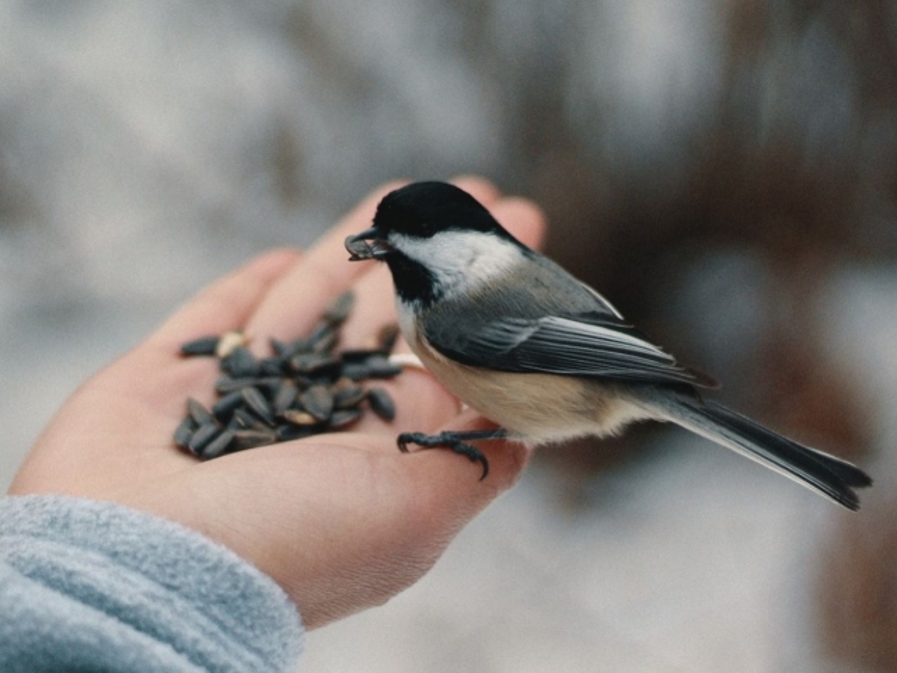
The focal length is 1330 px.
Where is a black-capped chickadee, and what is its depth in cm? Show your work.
Location: (544, 342)
Edge pixels: (351, 237), (855, 506)
Size in the image = sqrt((855 - 351)^2 + (506 - 237)^2) = 571 px
Physical size ≈ 12.2 cm
Distance from the camera = focal length * physical size / size in the image = 1330 * 12.2 / 571 = 28.4 cm
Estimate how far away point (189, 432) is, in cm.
30.1
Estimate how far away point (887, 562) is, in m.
0.37
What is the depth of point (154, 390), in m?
0.32
